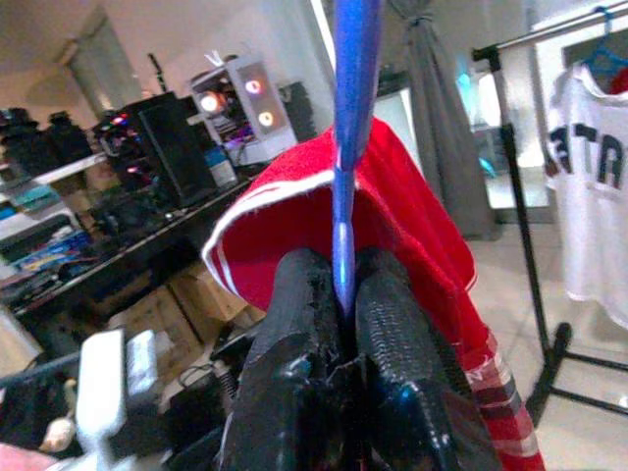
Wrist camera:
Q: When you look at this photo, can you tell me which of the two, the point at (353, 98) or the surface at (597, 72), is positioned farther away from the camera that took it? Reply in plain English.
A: Of the two, the point at (353, 98) and the surface at (597, 72), the farther is the surface at (597, 72).
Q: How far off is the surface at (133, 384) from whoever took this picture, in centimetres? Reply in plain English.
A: In this image, the depth of the surface at (133, 384) is roughly 16.3 centimeters.
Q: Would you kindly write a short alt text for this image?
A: A gripper holds up a piece of clothing in a cluttered room.
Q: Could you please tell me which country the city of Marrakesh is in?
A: Morocco
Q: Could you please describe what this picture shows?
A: A dark gripper is holding a red garment with white trim on a blue hanger, in a room with cluttered shelves on the left and a clothing rack on the right.
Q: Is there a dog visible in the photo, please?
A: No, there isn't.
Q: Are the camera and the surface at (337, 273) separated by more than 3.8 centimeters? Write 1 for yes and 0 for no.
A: 1
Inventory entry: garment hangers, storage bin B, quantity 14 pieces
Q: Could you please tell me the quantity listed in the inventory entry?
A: The listed quantity is 14 pieces.
